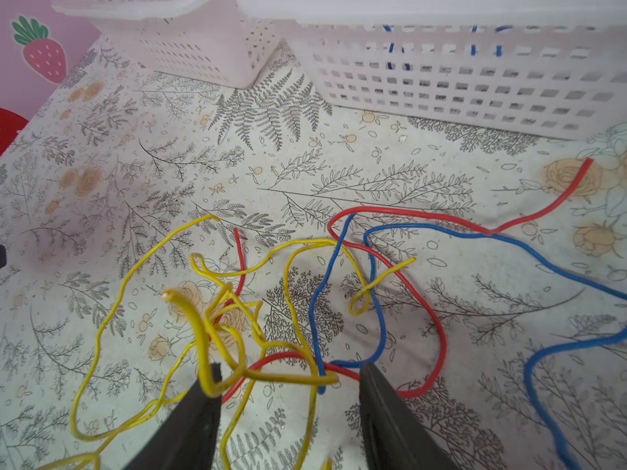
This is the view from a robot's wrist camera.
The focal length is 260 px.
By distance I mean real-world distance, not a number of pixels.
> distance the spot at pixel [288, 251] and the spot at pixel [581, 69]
0.182 metres
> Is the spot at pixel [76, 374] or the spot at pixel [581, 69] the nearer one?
the spot at pixel [581, 69]
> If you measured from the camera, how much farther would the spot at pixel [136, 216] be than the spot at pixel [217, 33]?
0.047 metres
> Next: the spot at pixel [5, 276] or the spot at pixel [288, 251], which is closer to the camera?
the spot at pixel [288, 251]
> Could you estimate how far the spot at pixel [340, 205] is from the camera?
0.210 metres
